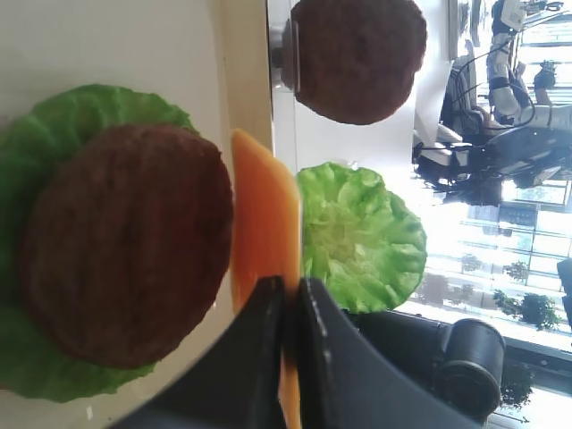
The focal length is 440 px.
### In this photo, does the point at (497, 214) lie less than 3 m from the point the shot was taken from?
No.

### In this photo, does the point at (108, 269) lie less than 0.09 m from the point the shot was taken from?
No.

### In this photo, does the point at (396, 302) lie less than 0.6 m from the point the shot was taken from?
Yes.

